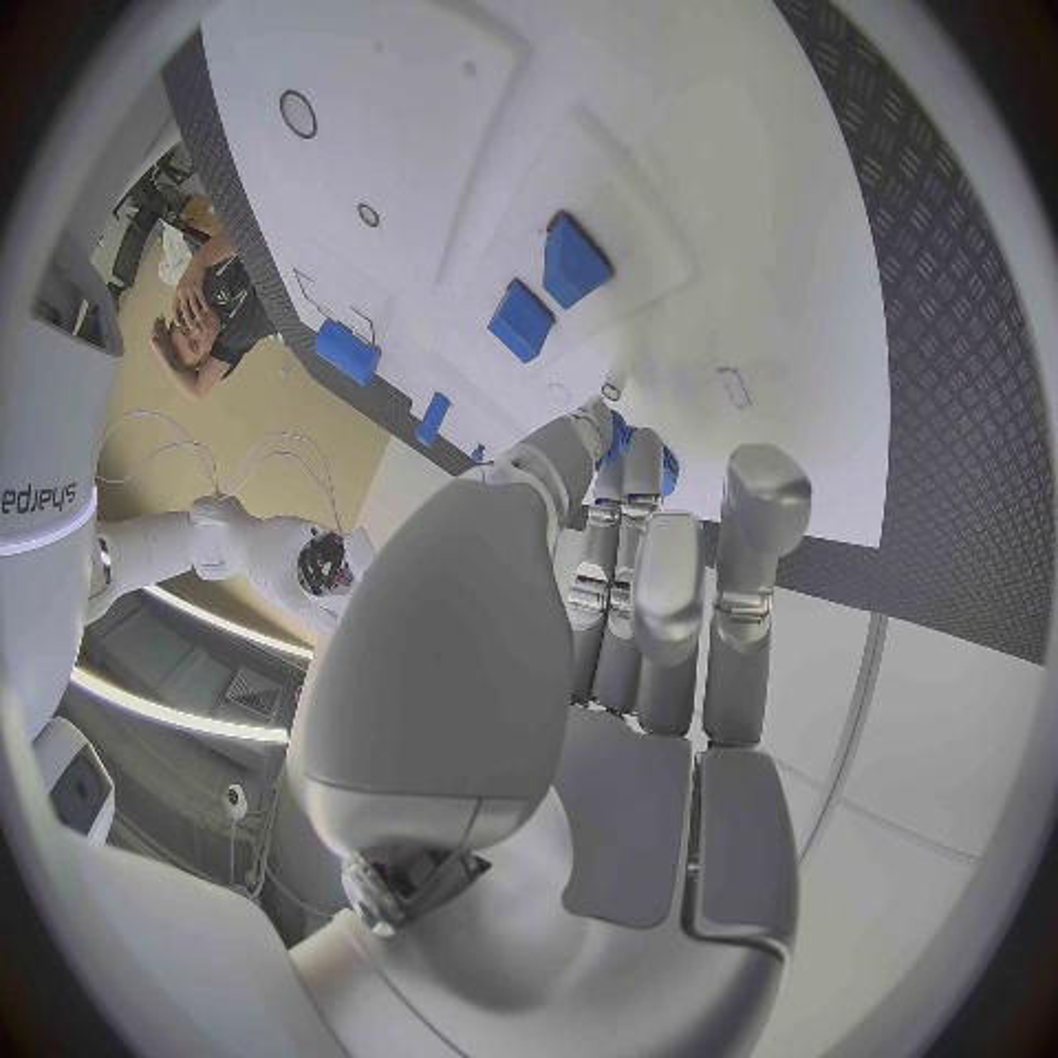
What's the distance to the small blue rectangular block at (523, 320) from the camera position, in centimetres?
Roughly 10.8 cm.
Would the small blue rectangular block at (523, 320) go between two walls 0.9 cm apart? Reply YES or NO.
NO
